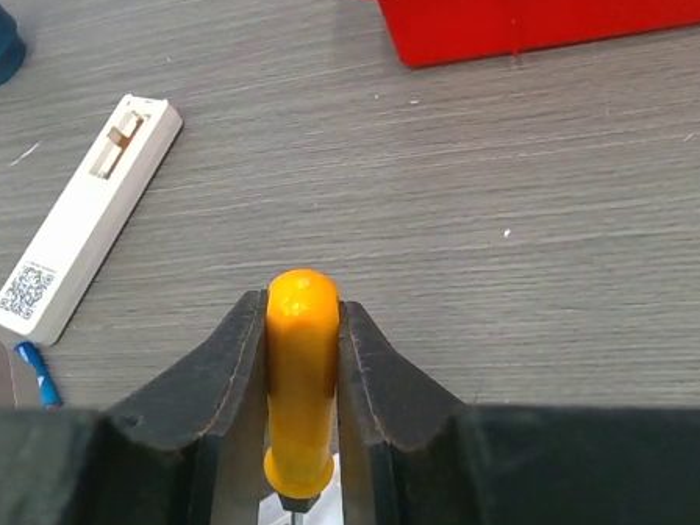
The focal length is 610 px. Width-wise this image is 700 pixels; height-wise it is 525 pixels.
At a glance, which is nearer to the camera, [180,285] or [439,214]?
[439,214]

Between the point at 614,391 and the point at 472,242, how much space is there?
0.082 m

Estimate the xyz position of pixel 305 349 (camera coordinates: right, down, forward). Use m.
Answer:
(-0.009, 0.018, 0.126)

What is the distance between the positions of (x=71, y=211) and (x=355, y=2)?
0.672 ft

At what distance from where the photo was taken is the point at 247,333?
11.7 centimetres

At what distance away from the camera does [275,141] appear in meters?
0.329

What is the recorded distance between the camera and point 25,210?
0.360 metres

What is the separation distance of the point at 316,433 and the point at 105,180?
23.2cm

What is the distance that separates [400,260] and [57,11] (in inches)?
14.23

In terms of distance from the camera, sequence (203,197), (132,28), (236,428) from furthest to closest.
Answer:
1. (132,28)
2. (203,197)
3. (236,428)

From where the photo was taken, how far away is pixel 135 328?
29.8 centimetres

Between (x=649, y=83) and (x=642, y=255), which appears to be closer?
(x=642, y=255)

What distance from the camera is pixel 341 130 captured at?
1.050 ft

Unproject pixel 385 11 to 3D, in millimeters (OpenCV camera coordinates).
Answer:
(16, -118, 284)

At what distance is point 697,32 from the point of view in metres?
0.289

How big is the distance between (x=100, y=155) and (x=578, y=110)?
0.250 m

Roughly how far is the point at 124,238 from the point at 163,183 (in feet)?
0.124

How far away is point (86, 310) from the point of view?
31.2cm

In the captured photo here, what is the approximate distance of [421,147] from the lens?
301 mm

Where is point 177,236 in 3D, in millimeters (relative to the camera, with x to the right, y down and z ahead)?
(-91, -14, 317)

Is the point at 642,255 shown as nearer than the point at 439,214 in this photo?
Yes

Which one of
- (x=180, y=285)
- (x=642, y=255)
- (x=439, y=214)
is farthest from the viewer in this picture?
(x=180, y=285)

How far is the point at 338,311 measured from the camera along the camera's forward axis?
128mm
